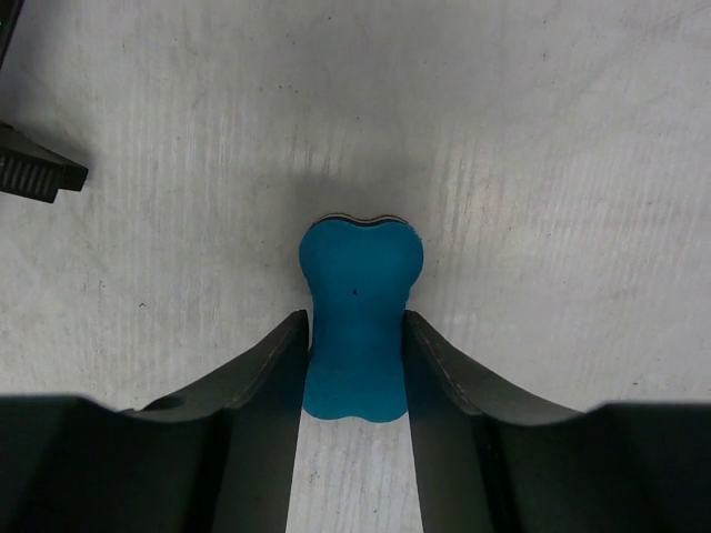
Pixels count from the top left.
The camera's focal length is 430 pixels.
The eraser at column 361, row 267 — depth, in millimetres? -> Roughly 138 mm from the viewpoint.
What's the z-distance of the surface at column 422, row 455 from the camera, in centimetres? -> Estimated at 10.1 cm.
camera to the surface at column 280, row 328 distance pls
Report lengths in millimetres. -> Roughly 124 mm from the viewpoint.
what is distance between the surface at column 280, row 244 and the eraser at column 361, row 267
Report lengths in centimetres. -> About 3.5 cm, straight-line.
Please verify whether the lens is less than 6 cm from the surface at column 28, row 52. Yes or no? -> no
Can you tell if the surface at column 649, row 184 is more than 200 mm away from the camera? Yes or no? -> no
